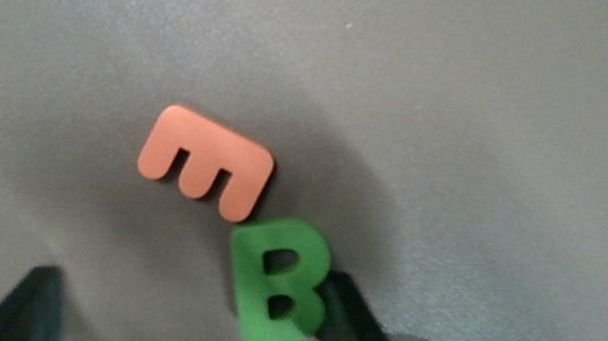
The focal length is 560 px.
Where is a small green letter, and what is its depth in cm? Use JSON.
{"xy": [290, 284], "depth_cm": 14.2}
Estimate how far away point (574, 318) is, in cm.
14.8
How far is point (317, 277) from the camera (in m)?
0.14
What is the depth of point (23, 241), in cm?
14.9
